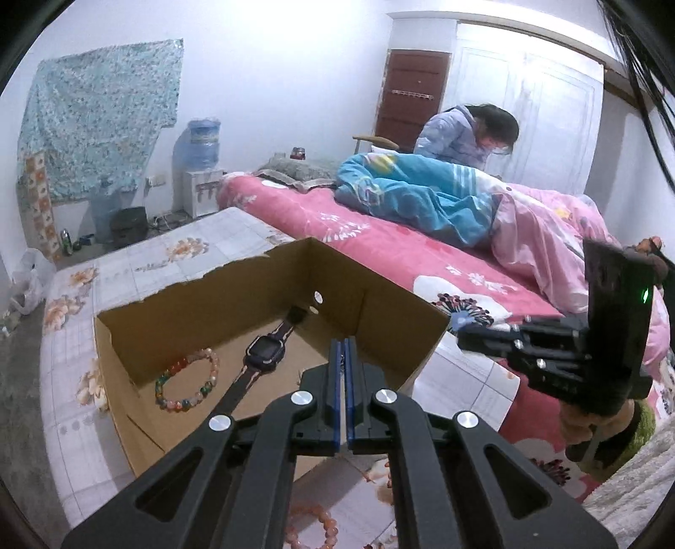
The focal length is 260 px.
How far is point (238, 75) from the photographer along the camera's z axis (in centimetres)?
140.0

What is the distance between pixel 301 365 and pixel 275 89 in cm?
225.1

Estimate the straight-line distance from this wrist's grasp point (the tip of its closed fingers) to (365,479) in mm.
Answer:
170

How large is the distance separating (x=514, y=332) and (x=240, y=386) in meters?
0.275

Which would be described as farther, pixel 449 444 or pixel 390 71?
pixel 390 71

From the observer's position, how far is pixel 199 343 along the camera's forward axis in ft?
0.913

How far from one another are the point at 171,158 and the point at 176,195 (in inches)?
12.00

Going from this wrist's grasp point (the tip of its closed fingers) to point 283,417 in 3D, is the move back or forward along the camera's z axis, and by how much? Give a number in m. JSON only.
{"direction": "back", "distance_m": 0.062}

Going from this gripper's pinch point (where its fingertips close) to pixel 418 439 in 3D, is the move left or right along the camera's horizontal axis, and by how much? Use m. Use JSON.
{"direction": "right", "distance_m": 0.022}

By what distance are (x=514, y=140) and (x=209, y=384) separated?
4.486ft

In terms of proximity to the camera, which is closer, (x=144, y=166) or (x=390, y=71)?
(x=144, y=166)

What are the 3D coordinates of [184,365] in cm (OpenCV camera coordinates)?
(-18.6, 9.8, 26.5)

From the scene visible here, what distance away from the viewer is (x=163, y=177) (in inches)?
58.29

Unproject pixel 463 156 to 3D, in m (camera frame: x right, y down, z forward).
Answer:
(0.586, -0.601, 1.011)

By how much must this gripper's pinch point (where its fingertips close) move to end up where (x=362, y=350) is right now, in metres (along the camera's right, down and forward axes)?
(0.033, 0.054, 0.210)

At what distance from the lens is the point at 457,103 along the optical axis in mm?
1871

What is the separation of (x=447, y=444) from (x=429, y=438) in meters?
0.010

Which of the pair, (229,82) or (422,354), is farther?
(229,82)

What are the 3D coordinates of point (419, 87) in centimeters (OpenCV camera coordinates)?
(85.7, -208.5, 206.3)

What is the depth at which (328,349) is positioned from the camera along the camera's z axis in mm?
332

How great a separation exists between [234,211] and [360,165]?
0.460m

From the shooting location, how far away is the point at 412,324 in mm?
276

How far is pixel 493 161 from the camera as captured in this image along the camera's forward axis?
1899mm

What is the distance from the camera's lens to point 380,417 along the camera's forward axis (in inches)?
2.86

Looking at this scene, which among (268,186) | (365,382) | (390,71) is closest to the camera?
(365,382)

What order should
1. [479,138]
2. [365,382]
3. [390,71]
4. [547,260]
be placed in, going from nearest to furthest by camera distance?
[365,382] < [547,260] < [479,138] < [390,71]

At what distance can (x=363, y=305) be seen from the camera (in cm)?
32.1
